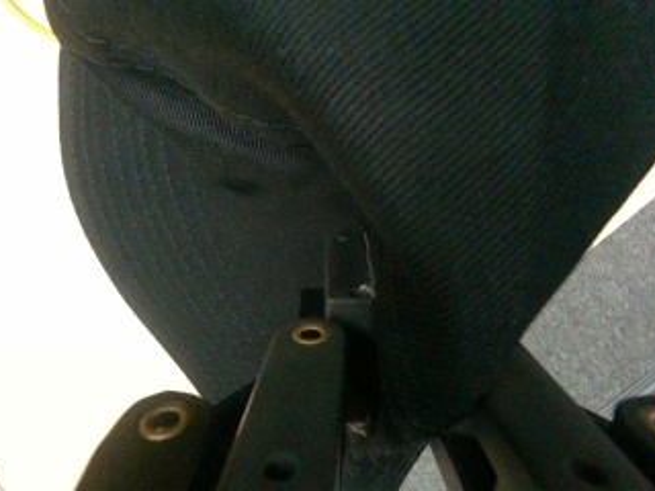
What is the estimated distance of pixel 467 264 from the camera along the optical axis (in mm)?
63

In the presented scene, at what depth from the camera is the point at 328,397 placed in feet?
0.205

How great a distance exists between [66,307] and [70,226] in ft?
0.193

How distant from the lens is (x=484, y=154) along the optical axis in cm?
6.0

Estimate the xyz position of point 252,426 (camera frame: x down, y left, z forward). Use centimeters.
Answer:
(2.3, 1.0, 5.7)

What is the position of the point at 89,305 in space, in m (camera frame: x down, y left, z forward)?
(0.044, 0.172, 0.319)

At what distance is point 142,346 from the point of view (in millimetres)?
326

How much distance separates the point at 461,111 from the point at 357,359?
4.8cm

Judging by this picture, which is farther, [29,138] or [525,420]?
[29,138]

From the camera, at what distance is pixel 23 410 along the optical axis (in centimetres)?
31.5

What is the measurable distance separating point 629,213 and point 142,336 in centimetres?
41.2

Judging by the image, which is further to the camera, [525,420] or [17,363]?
[17,363]

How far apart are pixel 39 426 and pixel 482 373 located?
0.358m

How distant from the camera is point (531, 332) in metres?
1.087

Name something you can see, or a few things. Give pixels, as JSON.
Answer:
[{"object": "hat", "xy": [424, 185]}]

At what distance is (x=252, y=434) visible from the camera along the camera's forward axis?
0.055m

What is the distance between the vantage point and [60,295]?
1.037ft

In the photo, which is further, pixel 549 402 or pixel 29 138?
pixel 29 138
